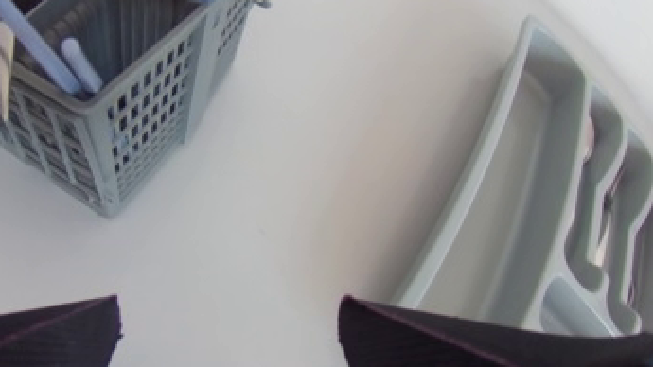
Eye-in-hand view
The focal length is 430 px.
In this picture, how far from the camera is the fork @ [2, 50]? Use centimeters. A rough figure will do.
11 centimetres
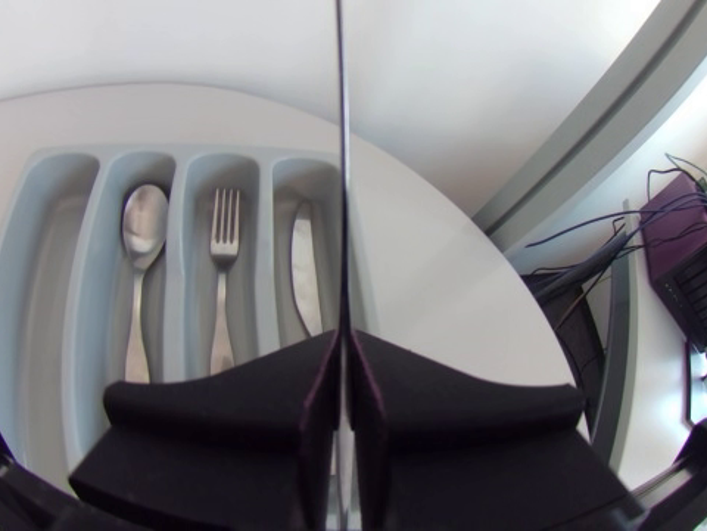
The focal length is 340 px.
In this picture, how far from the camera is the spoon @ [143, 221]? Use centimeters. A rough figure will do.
22 centimetres
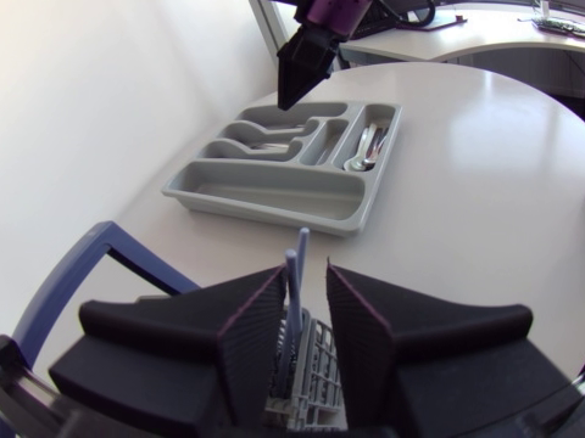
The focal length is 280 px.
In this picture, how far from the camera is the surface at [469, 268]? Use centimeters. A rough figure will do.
23 centimetres
